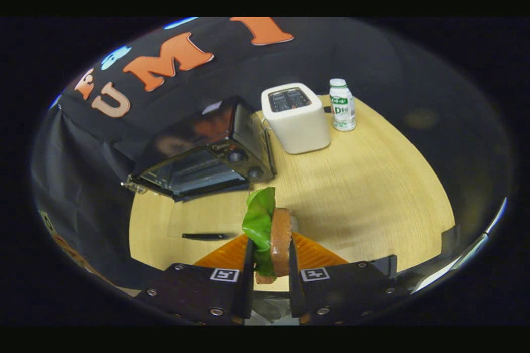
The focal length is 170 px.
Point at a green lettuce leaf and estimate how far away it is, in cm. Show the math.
Location: (260, 217)
Opposite edges: (243, 231), (270, 231)
Size in the image = 270 − 243 = 27 px
Actual size ≈ 2.0 cm
Distance from the camera = focal length × actual size ÷ size in the image = 170 × 2.0 ÷ 27 = 12.6 cm
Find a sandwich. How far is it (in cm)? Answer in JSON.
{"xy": [282, 239], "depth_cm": 11.1}
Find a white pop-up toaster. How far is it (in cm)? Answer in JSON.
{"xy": [296, 118], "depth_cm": 29.8}
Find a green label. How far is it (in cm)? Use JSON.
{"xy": [340, 102], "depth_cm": 31.9}
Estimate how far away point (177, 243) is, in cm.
40.6
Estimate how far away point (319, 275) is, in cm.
6.3
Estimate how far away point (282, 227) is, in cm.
12.2
